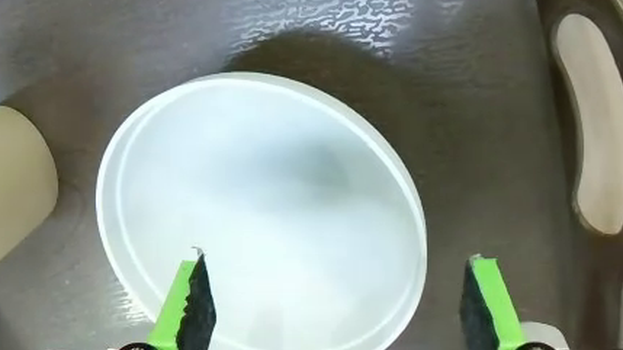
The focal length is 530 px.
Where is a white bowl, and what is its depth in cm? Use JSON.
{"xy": [259, 224], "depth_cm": 21.5}
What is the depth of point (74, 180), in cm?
24.2
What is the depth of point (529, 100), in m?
0.18
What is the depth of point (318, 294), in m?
0.21
